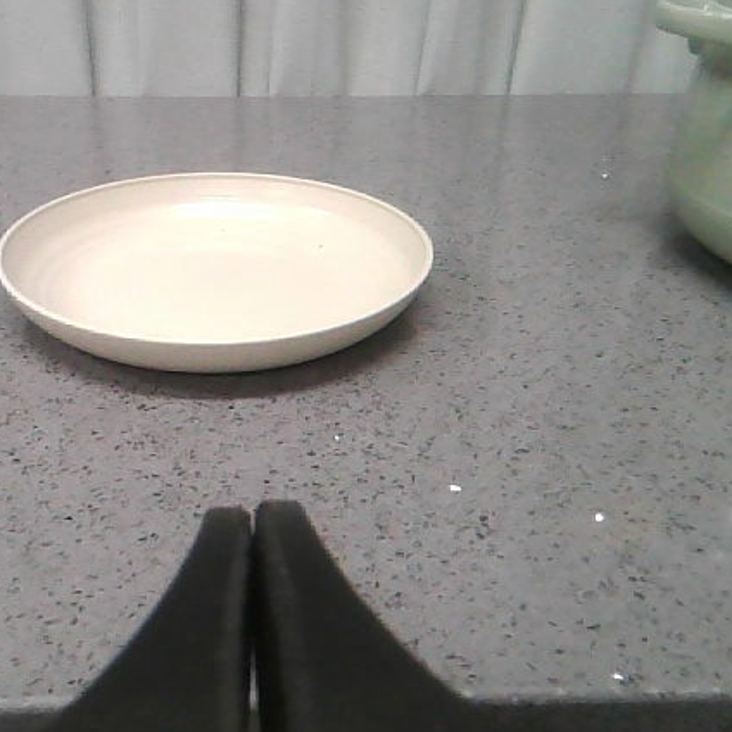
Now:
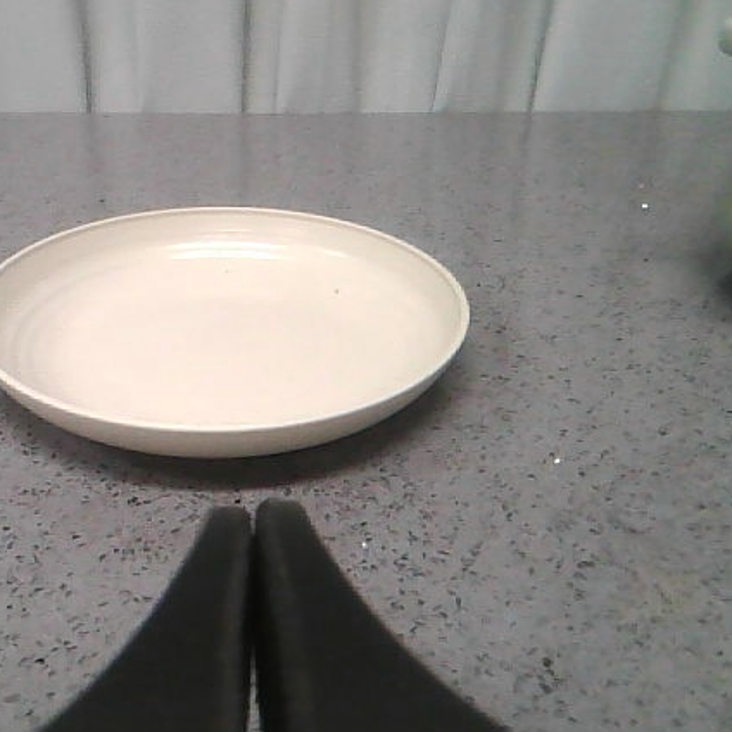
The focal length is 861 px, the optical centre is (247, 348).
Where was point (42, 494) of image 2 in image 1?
[64, 402]
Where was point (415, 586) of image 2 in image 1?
[378, 466]
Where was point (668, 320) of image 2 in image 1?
[614, 268]
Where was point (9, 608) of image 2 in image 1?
[41, 482]
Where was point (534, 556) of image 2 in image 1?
[479, 445]
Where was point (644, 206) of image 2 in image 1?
[604, 175]
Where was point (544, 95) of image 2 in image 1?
[519, 81]
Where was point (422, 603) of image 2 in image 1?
[383, 478]
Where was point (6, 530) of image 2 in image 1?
[35, 428]
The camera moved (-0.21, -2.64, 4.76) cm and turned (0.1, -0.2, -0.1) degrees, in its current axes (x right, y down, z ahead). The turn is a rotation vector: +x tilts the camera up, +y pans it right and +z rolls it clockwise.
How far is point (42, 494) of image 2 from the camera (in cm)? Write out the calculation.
In image 1: (64, 402)
Lens distortion: small
With the camera's turn undone = (64, 402) rotated by (-0.1, 0.2, 0.1) degrees = (67, 403)
Parallax in y = 403 - 494 = -91 px
Pixels from centre = 403 - 348 = 55 px
Depth = (focal length × move down - pixels from centre × move ahead) / parallax = (861 × (-2.64) - 55 × 4.76) / (-91) = (-2273.04 - 261.8) / (-91) = -2534.84 / (-91) = 27.9 cm
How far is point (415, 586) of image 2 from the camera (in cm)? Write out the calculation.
In image 1: (378, 466)
Lens distortion: small
With the camera's turn undone = (378, 466) rotated by (-0.1, 0.2, 0.1) degrees = (381, 468)
Parallax in y = 468 - 586 = -118 px
Pixels from centre = 468 - 348 = 120 px
Depth = (focal length × move down - pixels from centre × move ahead) / parallax = (861 × (-2.64) - 120 × 4.76) / (-118) = (-2273.04 - 571.2) / (-118) = -2844.24 / (-118) = 24.1 cm
